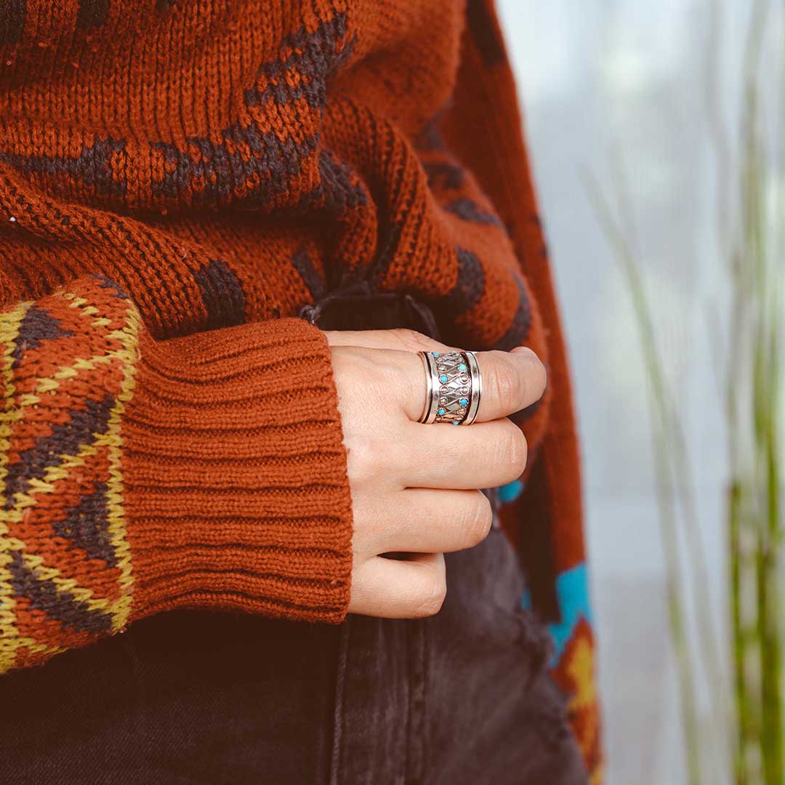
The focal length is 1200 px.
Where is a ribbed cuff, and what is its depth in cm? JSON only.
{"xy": [238, 474], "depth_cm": 33.4}
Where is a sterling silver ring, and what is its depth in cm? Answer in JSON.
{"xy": [451, 387], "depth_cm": 35.2}
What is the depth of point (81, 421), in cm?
31.0
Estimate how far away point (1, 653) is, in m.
0.308
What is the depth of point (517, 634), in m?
0.419
